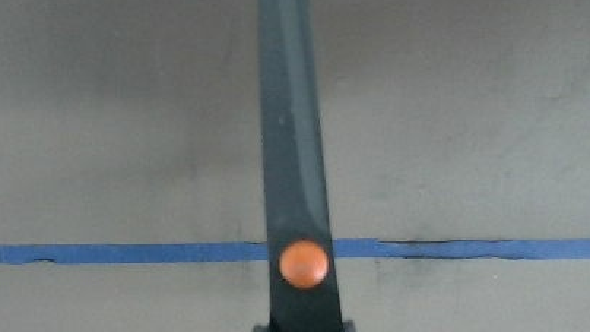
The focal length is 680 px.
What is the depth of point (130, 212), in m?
0.322
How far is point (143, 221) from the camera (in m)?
0.322
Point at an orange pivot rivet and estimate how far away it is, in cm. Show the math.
Position in the image: (304, 261)
Opposite edges: (287, 247), (321, 281)
Size in the image = √((321 − 287)² + (281 − 247)²) = 48 px
Actual size ≈ 1.1 cm
Depth = focal length × actual size / size in the image = 680 × 1.1 / 48 = 15.6 cm
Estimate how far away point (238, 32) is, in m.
0.299
